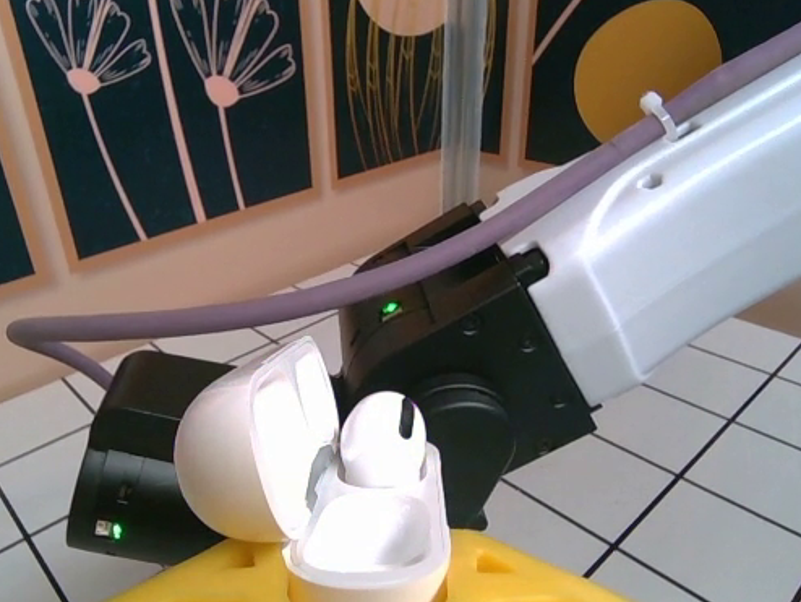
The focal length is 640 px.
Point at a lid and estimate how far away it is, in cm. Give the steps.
Pixel: (253, 434)
Endpoints: (240, 366), (279, 539)
Size in pixels = sqrt((279 - 240)^2 + (539 - 366)^2) = 177 px
Real size ≈ 2.2 cm
Distance = focal length * real size / size in pixels = 640 * 2.2 / 177 = 8.0 cm
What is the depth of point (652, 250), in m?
0.168
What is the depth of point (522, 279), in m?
0.170
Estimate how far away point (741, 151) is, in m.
0.161
